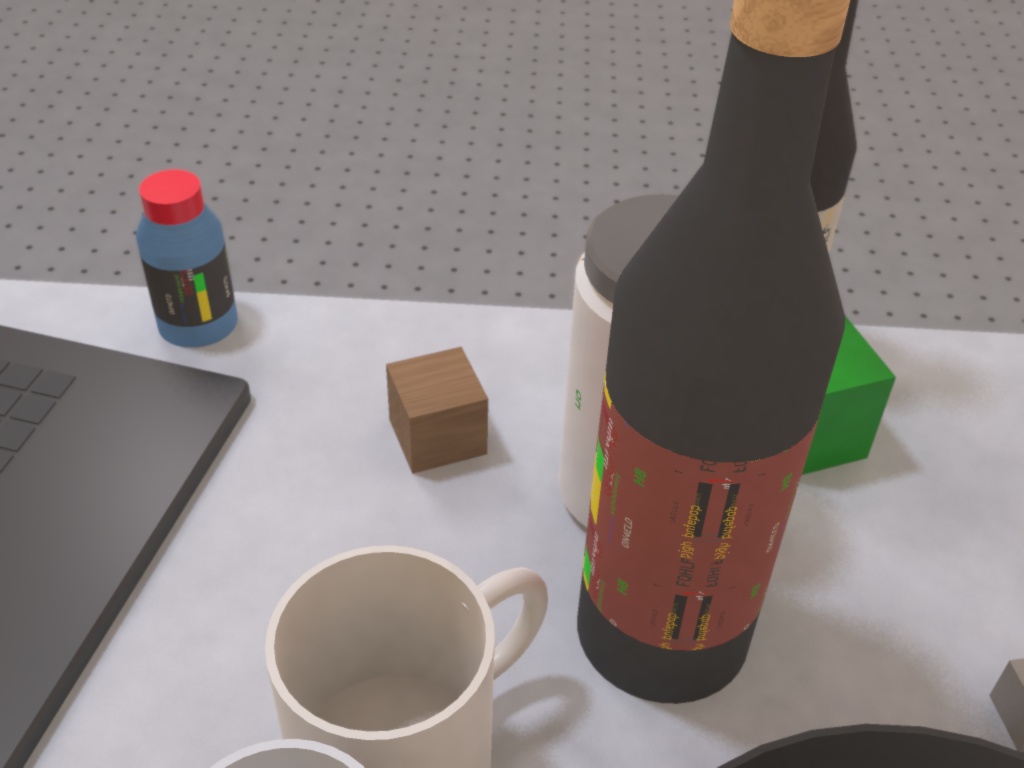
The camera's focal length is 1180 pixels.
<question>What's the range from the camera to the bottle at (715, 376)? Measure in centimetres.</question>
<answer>Looks like 36.3 centimetres.</answer>
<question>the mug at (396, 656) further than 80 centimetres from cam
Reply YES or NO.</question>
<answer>NO</answer>
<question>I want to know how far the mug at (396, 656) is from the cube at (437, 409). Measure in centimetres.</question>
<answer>The distance is about 12.4 centimetres.</answer>
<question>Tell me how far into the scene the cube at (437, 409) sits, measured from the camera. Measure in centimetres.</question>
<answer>Somewhere near 55.6 centimetres.</answer>
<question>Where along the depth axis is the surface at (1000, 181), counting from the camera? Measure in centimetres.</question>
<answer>Its depth is about 210.9 centimetres.</answer>
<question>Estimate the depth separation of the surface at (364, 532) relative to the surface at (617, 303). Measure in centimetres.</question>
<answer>It's 16.6 centimetres deeper.</answer>
